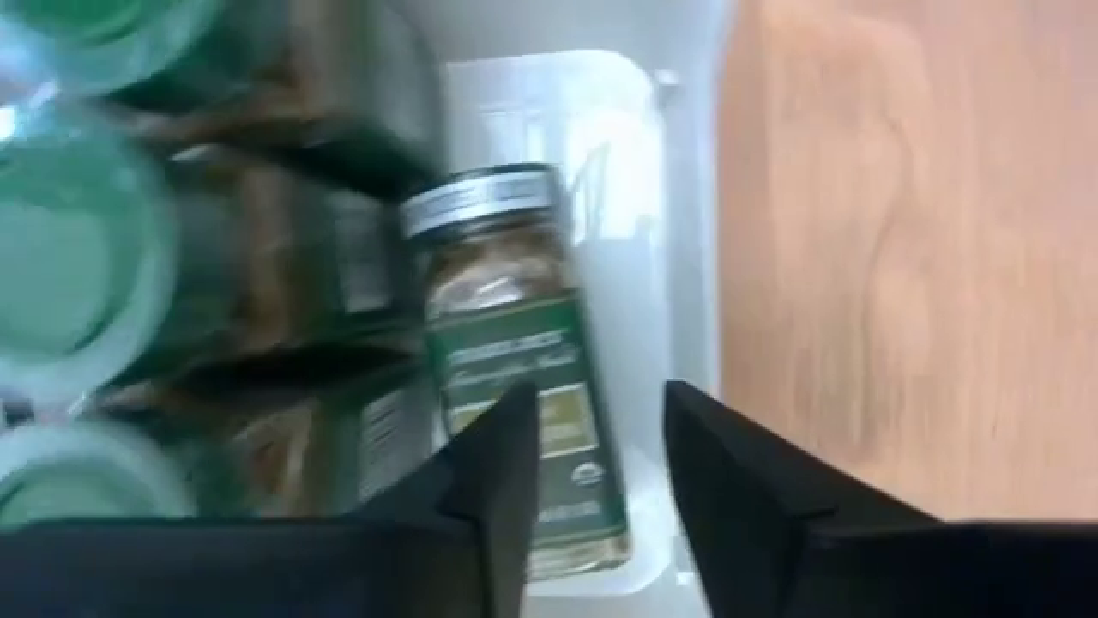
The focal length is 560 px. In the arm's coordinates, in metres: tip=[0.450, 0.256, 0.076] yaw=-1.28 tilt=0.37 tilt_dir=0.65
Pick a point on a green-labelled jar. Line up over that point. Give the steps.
Green-labelled jar: at (120, 268)
Spot straight below the gripper: (610, 389)
Error right in the picture ≈ -0.066 m
Error up in the picture ≈ 0.025 m
Picture right, in the arm's axes = (cos(yaw), sin(yaw)) = (cos(-1.28), sin(-1.28)) = (0.287, -0.958)
Picture up, in the arm's axes = (-sin(yaw), cos(yaw)) = (0.958, 0.287)
Move = error right * picture right + error up * picture up = -0.066 * (0.287, -0.958) + 0.025 * (0.958, 0.287) = (0.005, 0.070) m
Target = tip + move = (0.450, 0.256) + (0.005, 0.070) = (0.455, 0.326) m
Length of the move = sqrt(0.005^2 + 0.070^2) = 0.070 m
Lined up to begin with (within 0.02 m)? 0.070 >= 0.02, so no
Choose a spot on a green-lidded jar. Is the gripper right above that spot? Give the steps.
Green-lidded jar: at (505, 302)
Spot straight below the gripper: (610, 389)
Error right in the picture ≈ -0.026 m
Error up in the picture ≈ 0.022 m
Picture right, in the arm's axes = (cos(yaw), sin(yaw)) = (cos(-1.28), sin(-1.28)) = (0.287, -0.958)
Picture up, in the arm's axes = (-sin(yaw), cos(yaw)) = (0.958, 0.287)
Move = error right * picture right + error up * picture up = -0.026 * (0.287, -0.958) + 0.022 * (0.958, 0.287) = (0.014, 0.031) m
Target = tip + move = (0.450, 0.256) + (0.014, 0.031) = (0.464, 0.287) m
Length of the move = sqrt(0.014^2 + 0.031^2) = 0.034 m
Lined up (within 0.02 m)? 0.034 >= 0.02, so no
